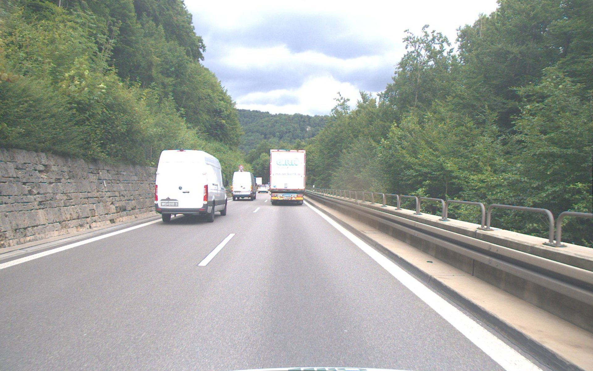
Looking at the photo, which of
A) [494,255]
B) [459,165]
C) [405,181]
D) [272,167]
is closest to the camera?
[494,255]

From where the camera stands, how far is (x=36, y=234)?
1249 cm

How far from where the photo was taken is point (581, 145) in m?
15.2

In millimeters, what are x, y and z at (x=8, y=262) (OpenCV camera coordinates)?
(-5552, 1447, 9468)

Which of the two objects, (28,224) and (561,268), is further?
(28,224)

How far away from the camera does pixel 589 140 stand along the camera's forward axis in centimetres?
1382

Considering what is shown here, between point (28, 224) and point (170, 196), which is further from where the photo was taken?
point (170, 196)

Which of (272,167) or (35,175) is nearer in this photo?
(35,175)

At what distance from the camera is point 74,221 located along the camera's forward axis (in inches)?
588

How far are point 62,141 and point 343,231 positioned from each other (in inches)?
361

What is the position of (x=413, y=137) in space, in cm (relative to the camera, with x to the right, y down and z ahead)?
(706, -272, 3149)

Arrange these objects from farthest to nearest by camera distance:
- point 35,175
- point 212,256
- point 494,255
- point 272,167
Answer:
point 272,167 > point 35,175 > point 212,256 > point 494,255

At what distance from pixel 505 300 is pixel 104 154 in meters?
15.6

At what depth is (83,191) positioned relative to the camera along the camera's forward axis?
15973mm

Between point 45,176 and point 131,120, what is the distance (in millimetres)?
6924

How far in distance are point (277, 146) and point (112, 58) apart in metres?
17.3

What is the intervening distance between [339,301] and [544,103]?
524 inches

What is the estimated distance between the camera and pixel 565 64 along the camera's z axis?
25.2 metres

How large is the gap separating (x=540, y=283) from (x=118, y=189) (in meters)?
17.1

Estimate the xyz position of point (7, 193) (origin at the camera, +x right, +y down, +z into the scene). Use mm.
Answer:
(-6875, 239, 11666)

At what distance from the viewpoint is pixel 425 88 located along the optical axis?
181 feet

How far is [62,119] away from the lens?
15.0m

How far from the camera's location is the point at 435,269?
8555 millimetres
